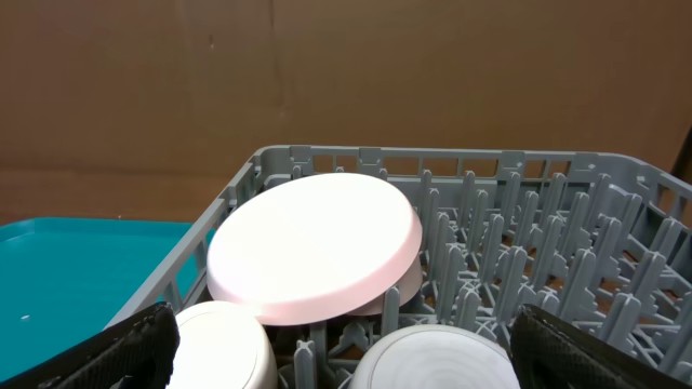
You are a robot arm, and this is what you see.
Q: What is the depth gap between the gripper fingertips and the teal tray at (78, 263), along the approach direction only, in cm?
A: 26.2 cm.
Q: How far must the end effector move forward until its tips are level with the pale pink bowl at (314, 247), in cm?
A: 15.8 cm.
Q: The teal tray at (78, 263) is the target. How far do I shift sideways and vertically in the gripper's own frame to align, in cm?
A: 31.1 cm left, 17.2 cm down.
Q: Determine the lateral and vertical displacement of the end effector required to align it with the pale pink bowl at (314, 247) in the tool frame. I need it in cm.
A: 2.3 cm left, 8.1 cm down.
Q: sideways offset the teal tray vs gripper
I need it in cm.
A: 31.1 cm left.
